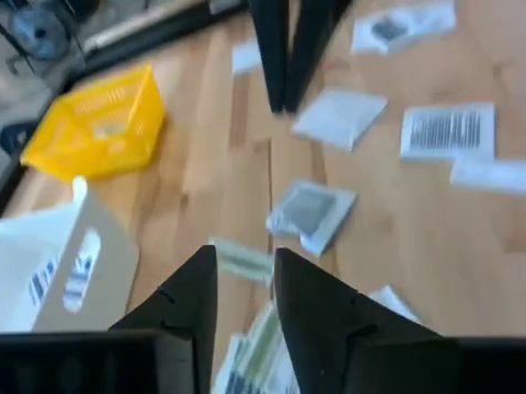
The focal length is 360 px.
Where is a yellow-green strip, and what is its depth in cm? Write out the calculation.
Location: (244, 261)
Edges: (236, 274), (245, 246)
Size in the image = √((245 − 236)² + (274 − 246)²) = 29 px
Actual size ≈ 2.2 cm
Depth = focal length × actual size ÷ size in the image = 360 × 2.2 ÷ 29 = 27.3 cm
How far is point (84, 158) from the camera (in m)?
0.38
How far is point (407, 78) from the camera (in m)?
0.30
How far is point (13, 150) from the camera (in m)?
0.54
